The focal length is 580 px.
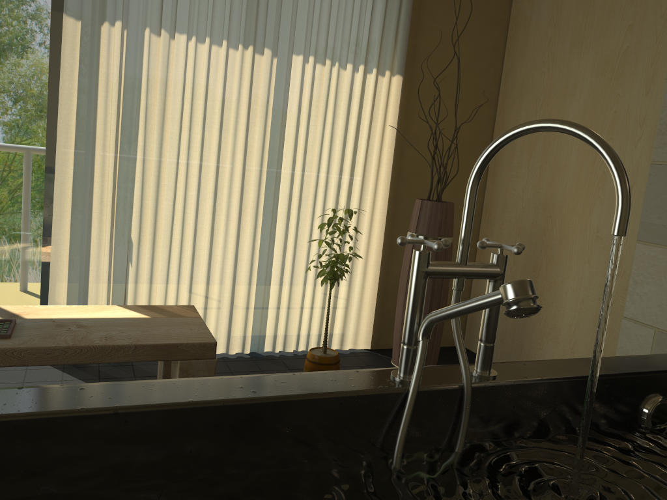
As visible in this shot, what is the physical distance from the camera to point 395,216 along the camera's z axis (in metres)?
3.43

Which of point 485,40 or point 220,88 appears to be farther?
point 485,40

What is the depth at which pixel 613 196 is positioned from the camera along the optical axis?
277cm

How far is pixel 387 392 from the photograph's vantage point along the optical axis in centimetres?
94

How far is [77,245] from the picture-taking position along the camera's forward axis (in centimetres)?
275

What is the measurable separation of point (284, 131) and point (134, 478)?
7.91 feet

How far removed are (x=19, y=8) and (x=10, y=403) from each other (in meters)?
2.53

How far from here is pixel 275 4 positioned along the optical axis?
9.58 feet

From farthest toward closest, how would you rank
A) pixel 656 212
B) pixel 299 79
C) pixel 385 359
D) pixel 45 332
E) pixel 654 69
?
pixel 385 359, pixel 299 79, pixel 654 69, pixel 656 212, pixel 45 332

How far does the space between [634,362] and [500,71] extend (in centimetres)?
268

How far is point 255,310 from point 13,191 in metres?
1.33

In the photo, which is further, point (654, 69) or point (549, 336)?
point (549, 336)

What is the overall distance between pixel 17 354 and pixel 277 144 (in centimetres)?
164

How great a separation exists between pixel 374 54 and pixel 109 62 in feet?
4.49

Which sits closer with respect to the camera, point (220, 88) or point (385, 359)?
point (220, 88)

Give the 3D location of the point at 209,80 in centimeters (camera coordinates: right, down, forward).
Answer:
(-61, -79, 285)

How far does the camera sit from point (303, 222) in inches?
124

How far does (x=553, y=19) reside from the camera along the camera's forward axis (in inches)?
125

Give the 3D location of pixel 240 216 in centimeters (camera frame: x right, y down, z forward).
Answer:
(-49, -13, 302)

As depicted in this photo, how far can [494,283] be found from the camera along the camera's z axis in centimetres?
103

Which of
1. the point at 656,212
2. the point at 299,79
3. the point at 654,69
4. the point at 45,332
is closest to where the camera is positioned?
the point at 45,332

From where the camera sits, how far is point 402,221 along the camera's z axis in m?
3.46

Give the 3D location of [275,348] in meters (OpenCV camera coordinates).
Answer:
(-0.33, 0.60, 3.22)
